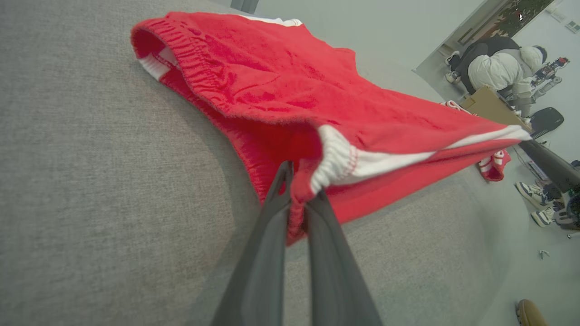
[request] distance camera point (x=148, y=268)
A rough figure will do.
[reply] 10 cm
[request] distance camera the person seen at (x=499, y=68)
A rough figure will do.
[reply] 212 cm
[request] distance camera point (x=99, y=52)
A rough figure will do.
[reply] 15 cm
